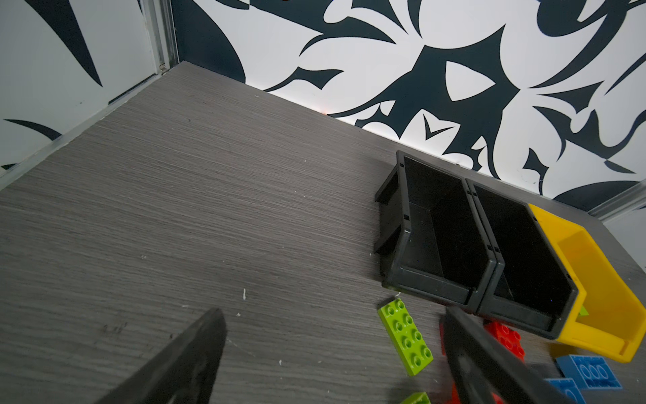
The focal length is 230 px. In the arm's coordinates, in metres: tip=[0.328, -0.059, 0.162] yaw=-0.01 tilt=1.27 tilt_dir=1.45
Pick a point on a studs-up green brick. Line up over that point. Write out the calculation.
Studs-up green brick: at (414, 351)
Going straight down, the gripper lands at: (272, 381)
Offset right in the image: about 0.142 m
Offset up in the image: about 0.026 m
Image right, in the arm's axes = (cos(yaw), sin(yaw)) = (cos(-0.01), sin(-0.01)) = (1.000, -0.010)
Image up, in the arm's axes = (-sin(yaw), cos(yaw)) = (0.010, 1.000)
Move = offset right * image right + offset up * image up = 0.142 * (1.000, -0.010) + 0.026 * (0.010, 1.000) = (0.142, 0.025) m
Goal = tip + move = (0.328, -0.059) + (0.142, 0.025) = (0.470, -0.034) m
Distance to move = sqrt(0.142^2 + 0.025^2) = 0.144 m
Already lined up (within 0.02 m)? 0.144 >= 0.02, so no
